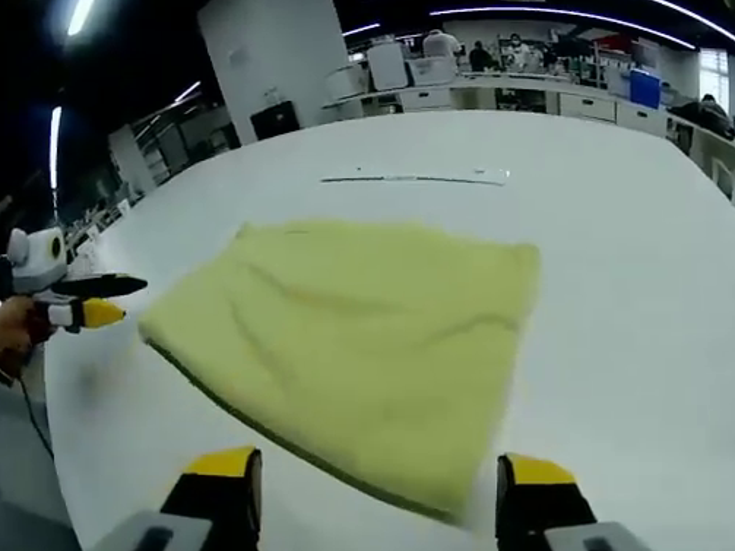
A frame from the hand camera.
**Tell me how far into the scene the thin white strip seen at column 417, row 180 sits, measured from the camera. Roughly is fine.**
41 centimetres.

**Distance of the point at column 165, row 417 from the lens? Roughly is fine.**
18 centimetres.

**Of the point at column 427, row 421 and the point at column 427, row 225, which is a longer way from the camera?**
The point at column 427, row 225.

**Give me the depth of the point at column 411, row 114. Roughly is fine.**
89 centimetres.

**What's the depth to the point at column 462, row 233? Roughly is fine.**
28 centimetres.

